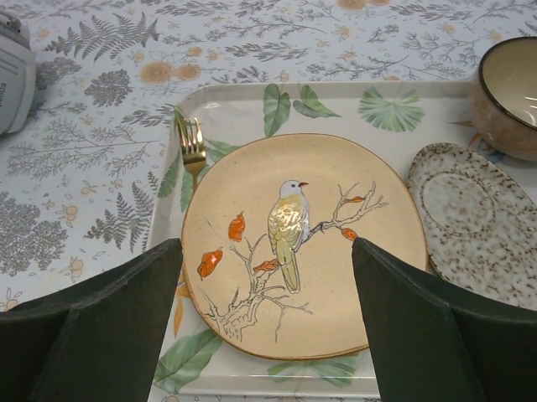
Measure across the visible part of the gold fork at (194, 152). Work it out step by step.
Real size ≈ 2.4 cm
Edges: (182, 155), (205, 151)
Size in pixels = sqrt((205 - 182)^2 + (155 - 151)^2) = 23 px
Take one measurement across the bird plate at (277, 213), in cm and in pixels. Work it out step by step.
Real size ≈ 19.4 cm
Edges: (289, 134), (317, 357)
Size in pixels = sqrt((317 - 289)^2 + (357 - 134)^2) = 225 px
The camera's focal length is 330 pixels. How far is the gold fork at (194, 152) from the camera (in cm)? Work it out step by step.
Depth = focal length * real size / size in pixels = 330 * 2.4 / 23 = 34.4 cm
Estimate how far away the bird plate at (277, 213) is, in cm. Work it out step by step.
Depth = focal length * real size / size in pixels = 330 * 19.4 / 225 = 28.5 cm
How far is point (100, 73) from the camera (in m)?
0.418
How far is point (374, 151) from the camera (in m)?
0.340
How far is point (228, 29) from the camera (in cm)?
44.7
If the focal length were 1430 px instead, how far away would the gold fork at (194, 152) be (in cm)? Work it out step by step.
Depth = focal length * real size / size in pixels = 1430 * 2.4 / 23 = 149.2 cm
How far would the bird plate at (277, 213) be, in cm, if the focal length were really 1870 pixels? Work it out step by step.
Depth = focal length * real size / size in pixels = 1870 * 19.4 / 225 = 161.2 cm
